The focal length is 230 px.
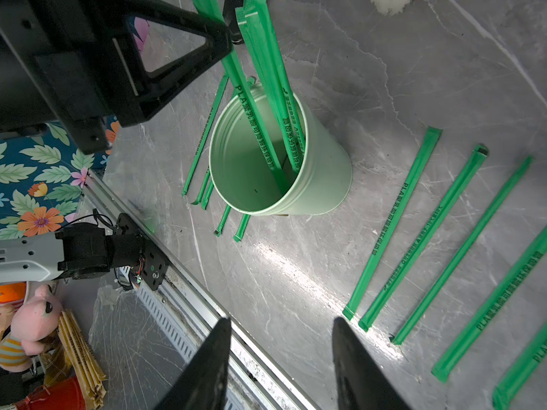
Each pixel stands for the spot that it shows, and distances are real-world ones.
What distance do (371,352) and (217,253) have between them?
26.8 centimetres

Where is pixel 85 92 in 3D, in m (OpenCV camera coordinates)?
(-0.087, -0.049, 0.106)

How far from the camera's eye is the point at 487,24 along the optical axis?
243 mm

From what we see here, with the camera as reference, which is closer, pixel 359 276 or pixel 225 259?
pixel 359 276

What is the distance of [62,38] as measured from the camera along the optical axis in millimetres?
98

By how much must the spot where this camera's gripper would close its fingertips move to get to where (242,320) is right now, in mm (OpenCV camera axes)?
(-50, 127, 284)

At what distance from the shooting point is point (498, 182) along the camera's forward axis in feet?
0.767

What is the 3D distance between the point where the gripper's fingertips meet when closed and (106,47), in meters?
0.147

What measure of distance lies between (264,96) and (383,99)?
17.2cm

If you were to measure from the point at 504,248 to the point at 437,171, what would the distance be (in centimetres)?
9.3

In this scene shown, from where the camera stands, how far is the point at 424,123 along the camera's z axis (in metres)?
0.268

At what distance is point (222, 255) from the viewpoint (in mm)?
408

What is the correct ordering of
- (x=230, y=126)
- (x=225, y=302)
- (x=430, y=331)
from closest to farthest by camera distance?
1. (x=230, y=126)
2. (x=430, y=331)
3. (x=225, y=302)

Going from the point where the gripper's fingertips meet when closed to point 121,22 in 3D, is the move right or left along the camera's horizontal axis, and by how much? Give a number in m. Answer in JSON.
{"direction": "left", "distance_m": 0.077}

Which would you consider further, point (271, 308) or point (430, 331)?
point (271, 308)

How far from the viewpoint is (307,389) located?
32.2 cm

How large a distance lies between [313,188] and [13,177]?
2.464 ft

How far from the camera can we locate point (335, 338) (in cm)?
9.0

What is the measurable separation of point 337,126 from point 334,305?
0.226m

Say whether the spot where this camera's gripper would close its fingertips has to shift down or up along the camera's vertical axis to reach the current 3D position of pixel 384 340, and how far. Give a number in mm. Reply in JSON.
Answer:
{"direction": "down", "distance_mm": 102}

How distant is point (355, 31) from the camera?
12.26 inches

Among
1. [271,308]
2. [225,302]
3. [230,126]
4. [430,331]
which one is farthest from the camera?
[225,302]

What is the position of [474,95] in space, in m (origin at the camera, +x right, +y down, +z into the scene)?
(0.217, -0.110, 0.246)

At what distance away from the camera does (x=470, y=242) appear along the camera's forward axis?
0.792ft

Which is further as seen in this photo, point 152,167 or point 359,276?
point 152,167

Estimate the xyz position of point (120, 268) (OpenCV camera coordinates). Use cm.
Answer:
(-34.1, 13.1, 51.6)

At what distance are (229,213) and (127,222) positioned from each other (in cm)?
29.8
